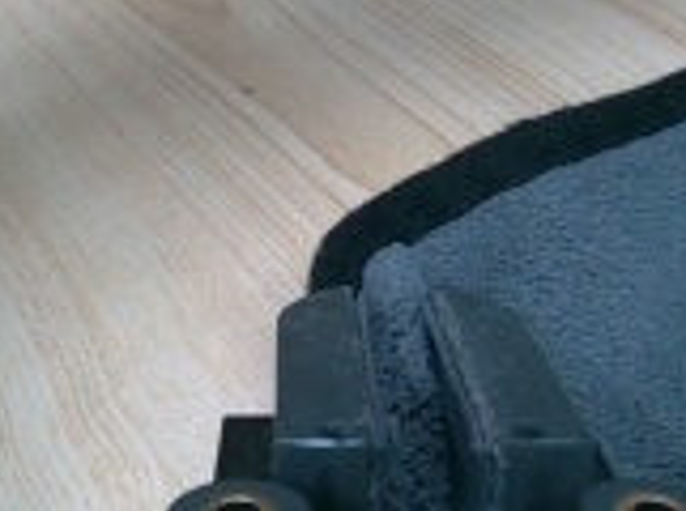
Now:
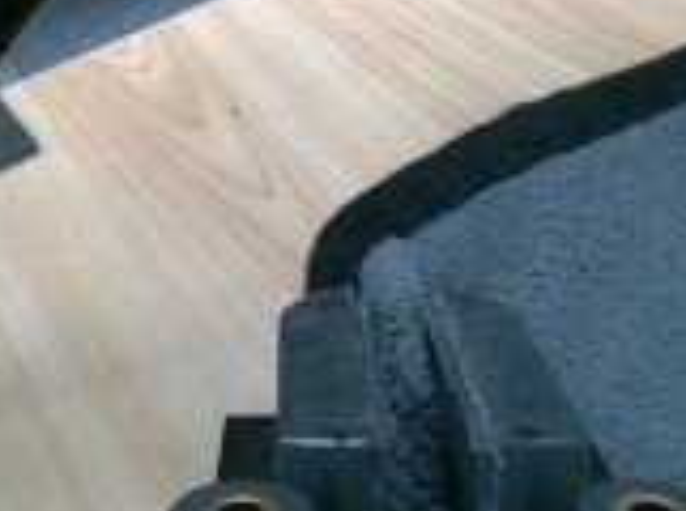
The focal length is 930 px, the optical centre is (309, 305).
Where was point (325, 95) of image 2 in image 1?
out of view
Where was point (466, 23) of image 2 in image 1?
out of view
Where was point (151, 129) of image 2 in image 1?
out of view
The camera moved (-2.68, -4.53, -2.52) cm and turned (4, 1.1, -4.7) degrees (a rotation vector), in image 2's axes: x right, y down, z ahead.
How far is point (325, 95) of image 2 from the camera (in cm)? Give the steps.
In image 1: out of view, so can't triangulate
Depth by eye ~ 28.2 cm
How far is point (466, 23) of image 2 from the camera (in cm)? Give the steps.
In image 1: out of view, so can't triangulate
Depth by eye ~ 30.0 cm
